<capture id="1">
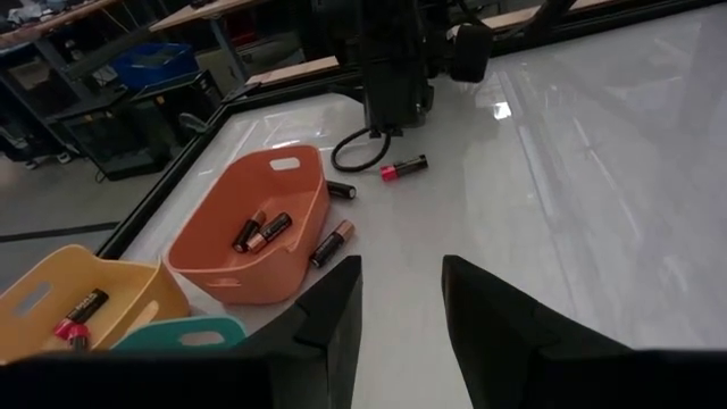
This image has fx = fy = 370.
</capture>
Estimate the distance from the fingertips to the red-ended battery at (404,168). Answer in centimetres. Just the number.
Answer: 28
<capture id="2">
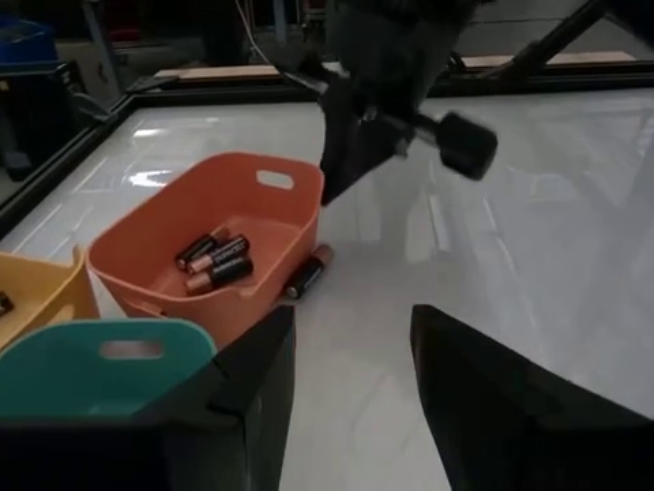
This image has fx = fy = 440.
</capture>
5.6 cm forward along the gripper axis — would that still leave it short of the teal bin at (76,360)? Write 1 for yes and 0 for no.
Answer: 1
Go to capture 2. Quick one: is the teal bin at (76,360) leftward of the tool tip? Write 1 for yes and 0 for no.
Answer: 1
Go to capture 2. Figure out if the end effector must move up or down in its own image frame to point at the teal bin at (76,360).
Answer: down
